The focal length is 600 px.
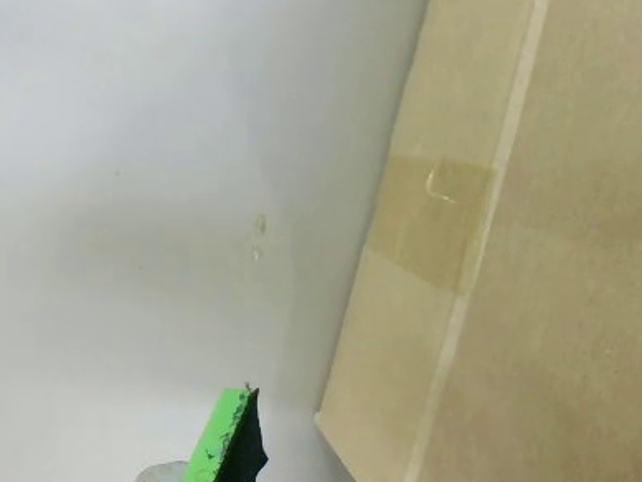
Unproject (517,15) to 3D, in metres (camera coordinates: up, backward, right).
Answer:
(0.085, -0.204, 0.072)

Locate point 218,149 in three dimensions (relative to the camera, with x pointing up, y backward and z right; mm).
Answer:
(44, -281, -49)

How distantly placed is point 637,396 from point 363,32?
9.33 inches

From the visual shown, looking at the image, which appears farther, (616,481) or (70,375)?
(70,375)

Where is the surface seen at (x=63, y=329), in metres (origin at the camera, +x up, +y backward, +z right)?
(-0.042, -0.271, -0.126)

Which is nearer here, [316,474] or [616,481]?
[616,481]

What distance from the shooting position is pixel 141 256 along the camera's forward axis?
0.278 m

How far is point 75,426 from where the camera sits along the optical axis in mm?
281

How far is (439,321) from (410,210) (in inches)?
2.52

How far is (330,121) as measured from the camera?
0.295 meters

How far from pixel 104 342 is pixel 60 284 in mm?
36

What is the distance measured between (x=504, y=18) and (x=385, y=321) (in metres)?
0.140

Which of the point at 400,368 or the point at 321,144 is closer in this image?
the point at 400,368

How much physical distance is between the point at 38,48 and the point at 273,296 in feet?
0.548

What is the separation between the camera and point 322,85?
11.43 inches

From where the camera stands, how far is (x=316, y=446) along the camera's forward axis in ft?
1.075

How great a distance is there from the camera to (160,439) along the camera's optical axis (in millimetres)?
298

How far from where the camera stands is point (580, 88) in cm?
14.5

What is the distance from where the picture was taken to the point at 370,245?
0.993ft

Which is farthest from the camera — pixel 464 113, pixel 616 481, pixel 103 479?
pixel 103 479

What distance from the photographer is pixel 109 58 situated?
0.256 meters

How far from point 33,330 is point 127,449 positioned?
8.0 centimetres

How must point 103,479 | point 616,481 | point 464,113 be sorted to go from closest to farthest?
point 616,481 < point 464,113 < point 103,479
